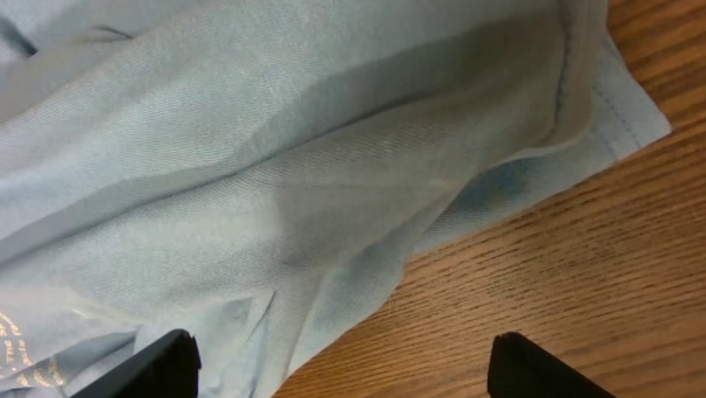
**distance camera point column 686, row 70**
0.129 meters

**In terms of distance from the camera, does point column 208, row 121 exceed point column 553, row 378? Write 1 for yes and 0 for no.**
1

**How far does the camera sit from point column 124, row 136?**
0.153 meters

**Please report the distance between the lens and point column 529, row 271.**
0.169 meters

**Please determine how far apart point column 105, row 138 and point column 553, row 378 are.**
0.154 meters

